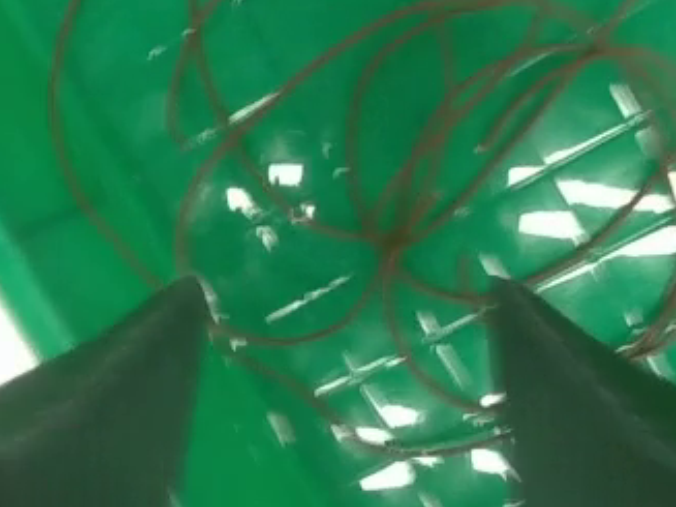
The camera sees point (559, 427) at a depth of 11.3 cm.
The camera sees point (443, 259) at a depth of 23.2 cm.
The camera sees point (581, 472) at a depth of 10.4 cm.
